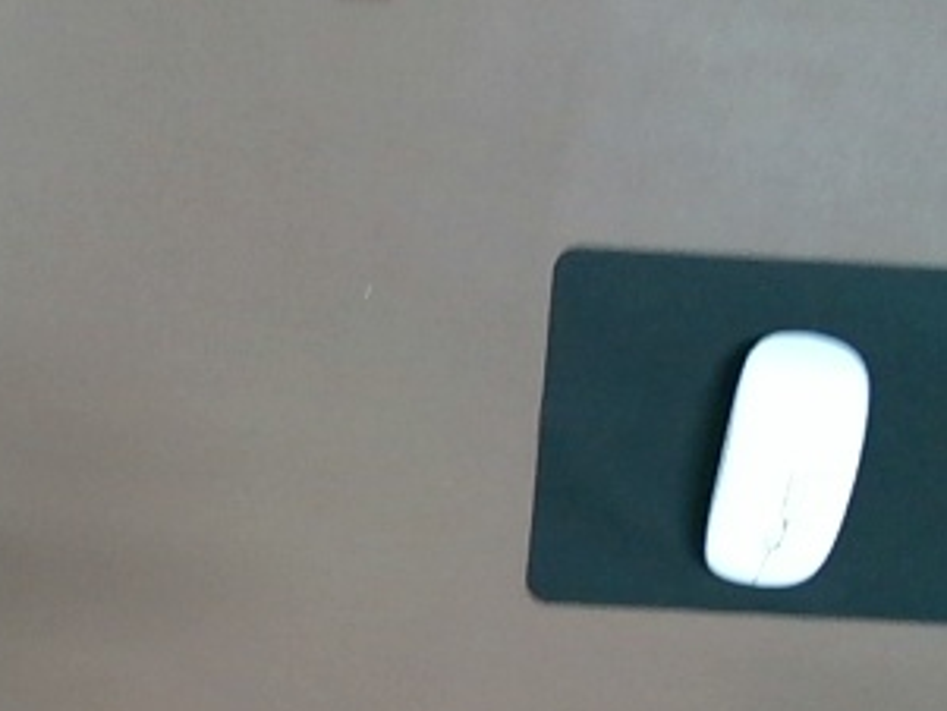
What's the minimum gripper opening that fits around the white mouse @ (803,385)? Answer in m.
0.058

